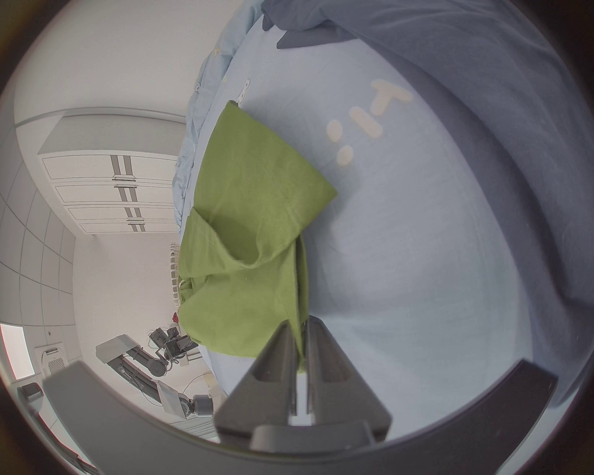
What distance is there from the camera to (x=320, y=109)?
8.8 centimetres

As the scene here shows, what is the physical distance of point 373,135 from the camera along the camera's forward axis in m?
0.065

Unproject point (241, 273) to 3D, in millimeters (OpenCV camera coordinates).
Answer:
(-45, 29, 128)

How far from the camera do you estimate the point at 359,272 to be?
0.074 metres

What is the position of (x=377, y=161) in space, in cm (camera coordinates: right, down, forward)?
(3.8, -3.5, 6.5)

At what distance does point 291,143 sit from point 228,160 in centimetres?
5.3

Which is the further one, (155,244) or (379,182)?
(155,244)

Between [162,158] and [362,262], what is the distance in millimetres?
1632

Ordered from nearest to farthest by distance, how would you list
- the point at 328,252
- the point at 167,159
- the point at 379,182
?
the point at 379,182 < the point at 328,252 < the point at 167,159

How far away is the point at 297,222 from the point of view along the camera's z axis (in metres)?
0.082

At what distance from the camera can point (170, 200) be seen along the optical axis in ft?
4.943

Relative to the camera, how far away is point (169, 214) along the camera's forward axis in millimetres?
1710

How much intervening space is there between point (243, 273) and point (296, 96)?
153mm

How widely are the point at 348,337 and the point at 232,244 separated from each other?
10.6 centimetres

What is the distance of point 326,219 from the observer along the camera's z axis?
88mm

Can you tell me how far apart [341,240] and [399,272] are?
0.032 m

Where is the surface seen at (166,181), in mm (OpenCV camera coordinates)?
(-1265, -547, 1247)

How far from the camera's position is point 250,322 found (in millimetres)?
124

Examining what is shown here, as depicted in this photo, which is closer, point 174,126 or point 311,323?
point 311,323

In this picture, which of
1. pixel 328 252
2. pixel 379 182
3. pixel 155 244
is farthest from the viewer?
pixel 155 244

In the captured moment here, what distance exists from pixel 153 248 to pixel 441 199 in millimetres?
3072

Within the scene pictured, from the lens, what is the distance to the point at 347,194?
7.8 centimetres
